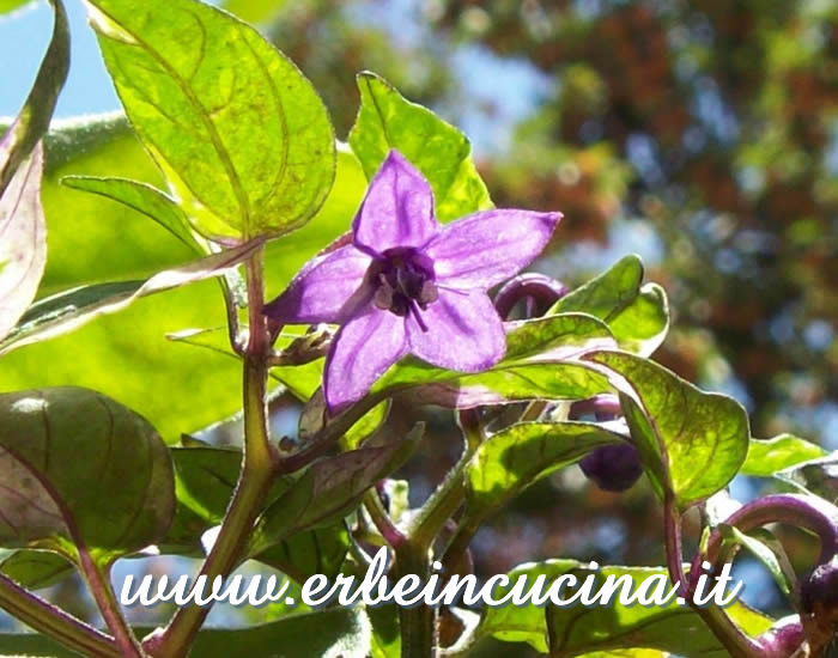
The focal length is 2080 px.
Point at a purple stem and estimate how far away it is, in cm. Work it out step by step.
Pixel: (779, 513)
Edge pixels: (693, 559), (837, 512)
Span in the image = sqrt((837 - 693)^2 + (559 - 512)^2) = 151 px
Physical span: about 1.2 cm
Distance = focal length * physical span / span in the image = 2080 * 1.2 / 151 = 16.5 cm
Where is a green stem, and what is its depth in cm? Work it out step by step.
Pixel: (448, 487)
Edge pixels: (420, 547), (477, 413)
Span in the image = sqrt((477 - 420)^2 + (547 - 413)^2) = 146 px
Physical span: about 1.2 cm
Distance = focal length * physical span / span in the image = 2080 * 1.2 / 146 = 17.1 cm
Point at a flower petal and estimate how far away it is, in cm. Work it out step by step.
Pixel: (489, 247)
Edge pixels: (433, 266), (560, 218)
Span in the image = sqrt((560 - 433)^2 + (266 - 218)^2) = 136 px
Physical span: about 1.1 cm
Distance = focal length * physical span / span in the image = 2080 * 1.1 / 136 = 16.8 cm
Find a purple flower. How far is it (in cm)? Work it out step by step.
Pixel: (411, 282)
Edge pixels: (284, 323), (559, 213)
Span in the image = sqrt((559 - 284)^2 + (323 - 213)^2) = 296 px
Physical span: about 2.4 cm
Distance = focal length * physical span / span in the image = 2080 * 2.4 / 296 = 16.9 cm
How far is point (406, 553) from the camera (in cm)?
17.7
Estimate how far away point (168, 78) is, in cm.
15.9
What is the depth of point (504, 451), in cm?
17.9
